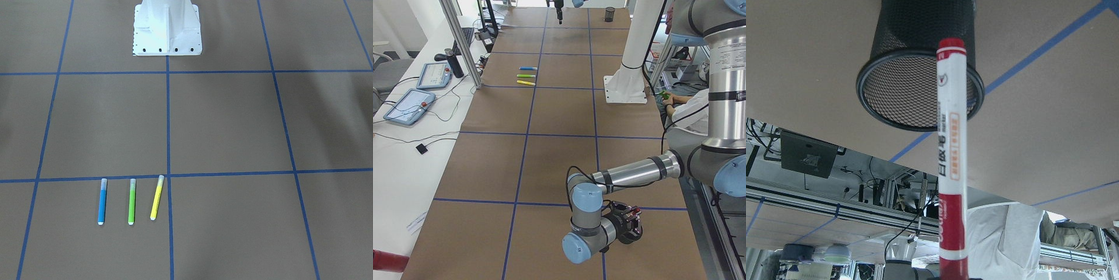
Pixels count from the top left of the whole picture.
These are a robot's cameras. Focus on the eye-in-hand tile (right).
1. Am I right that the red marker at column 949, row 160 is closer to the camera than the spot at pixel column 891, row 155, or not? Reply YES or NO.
YES
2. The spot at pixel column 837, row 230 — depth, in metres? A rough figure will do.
Close to 1.34 metres.
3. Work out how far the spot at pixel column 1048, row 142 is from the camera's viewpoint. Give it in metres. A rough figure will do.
It's roughly 0.47 metres from the lens.
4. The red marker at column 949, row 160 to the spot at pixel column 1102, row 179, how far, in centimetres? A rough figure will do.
I get 58 centimetres.
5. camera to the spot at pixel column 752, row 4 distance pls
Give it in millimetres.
Around 277 millimetres.
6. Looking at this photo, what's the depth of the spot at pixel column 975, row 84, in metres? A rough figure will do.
Roughly 0.20 metres.
